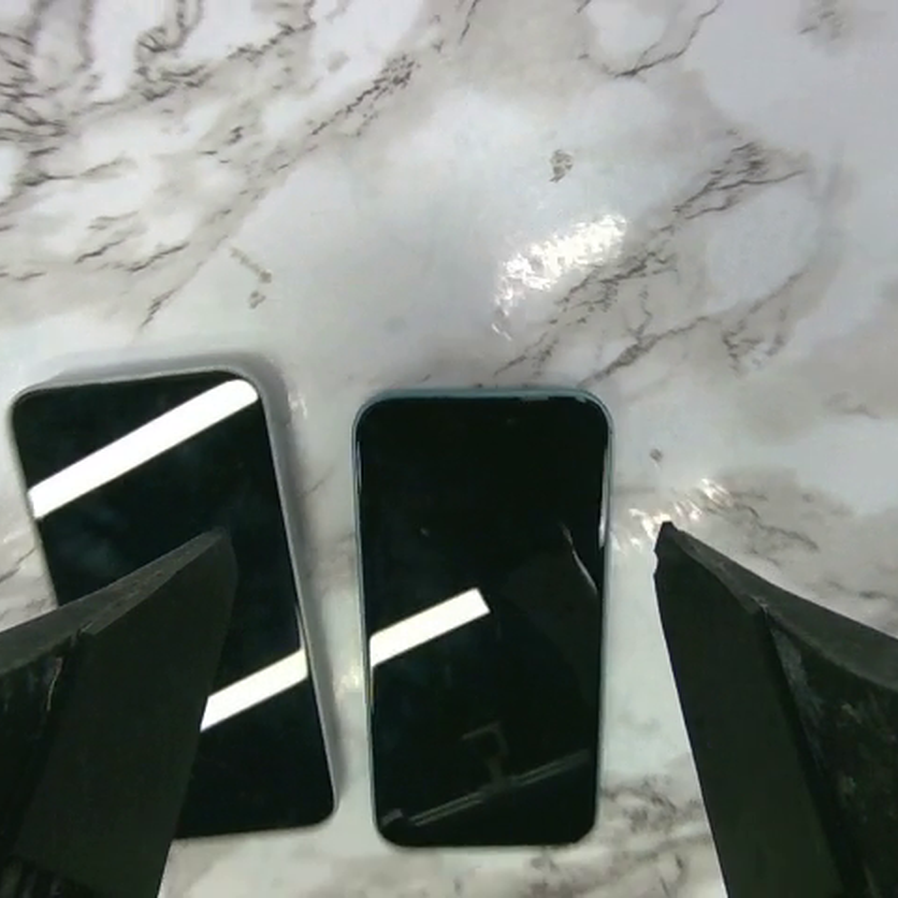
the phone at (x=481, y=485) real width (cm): 6.9
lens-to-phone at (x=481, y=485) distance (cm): 20.3
